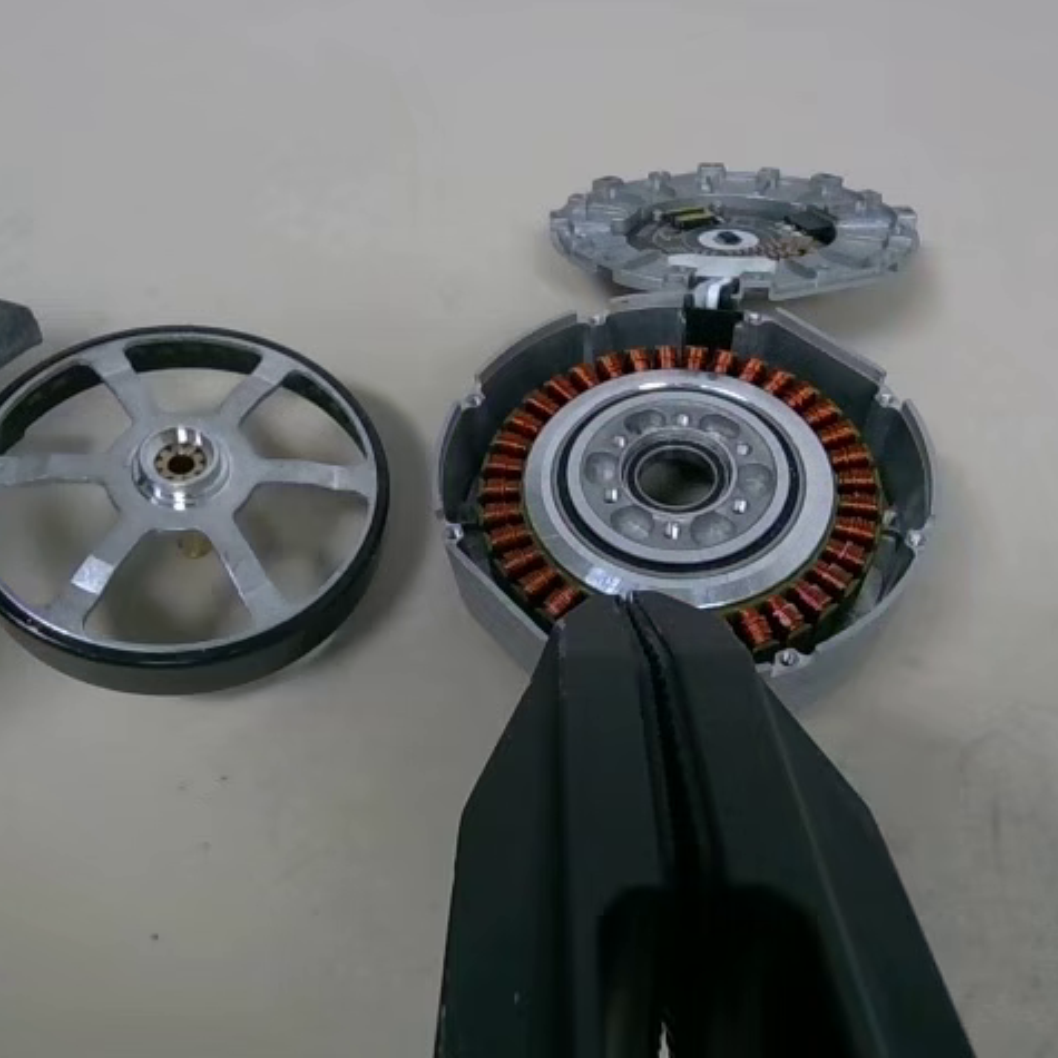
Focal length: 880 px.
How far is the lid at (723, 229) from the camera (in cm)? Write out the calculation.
Physical size: about 8.8 cm
Edges: (551, 218), (917, 243)
Size in pixels = sqrt((917 - 551)^2 + (243 - 218)^2) = 367 px
Depth = focal length * physical size / size in pixels = 880 * 8.8 / 367 = 21.1 cm
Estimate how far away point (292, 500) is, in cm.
19.2
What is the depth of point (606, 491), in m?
0.17
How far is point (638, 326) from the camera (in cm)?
19.4
